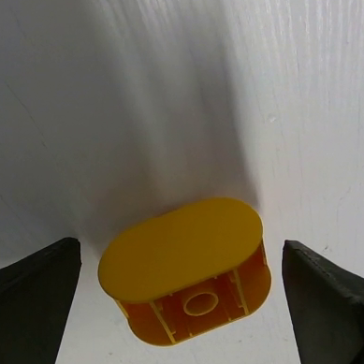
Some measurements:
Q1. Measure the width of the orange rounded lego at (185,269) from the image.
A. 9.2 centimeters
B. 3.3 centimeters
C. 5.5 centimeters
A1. C

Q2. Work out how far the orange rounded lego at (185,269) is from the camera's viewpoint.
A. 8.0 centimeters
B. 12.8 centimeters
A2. B

